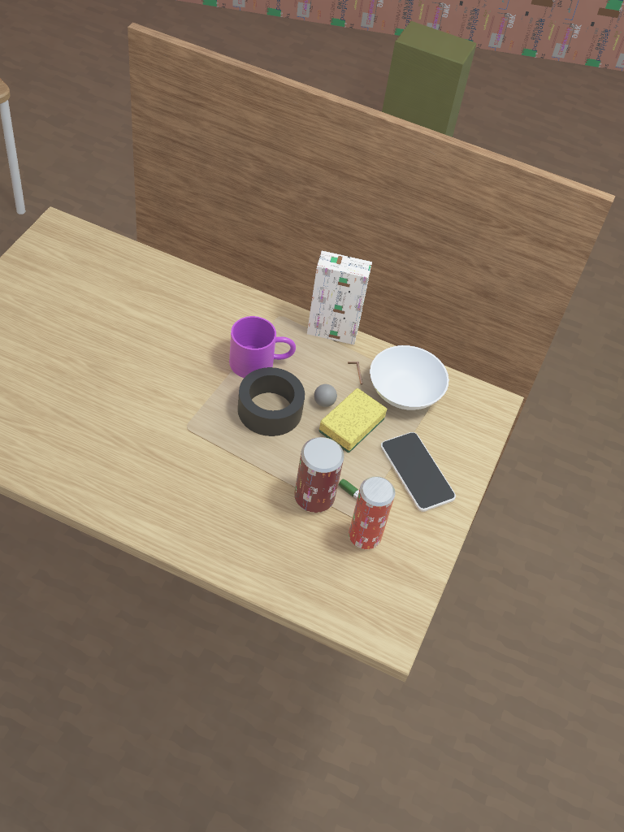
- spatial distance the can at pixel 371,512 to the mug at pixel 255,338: 0.45 m
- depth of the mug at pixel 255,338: 1.79 m
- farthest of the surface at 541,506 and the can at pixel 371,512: The surface at 541,506
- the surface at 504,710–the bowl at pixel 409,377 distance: 1.05 m
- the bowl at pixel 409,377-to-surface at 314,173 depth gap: 0.28 m
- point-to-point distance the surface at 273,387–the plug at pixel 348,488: 0.24 m
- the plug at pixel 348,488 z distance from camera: 1.63 m
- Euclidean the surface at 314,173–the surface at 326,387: 0.58 m
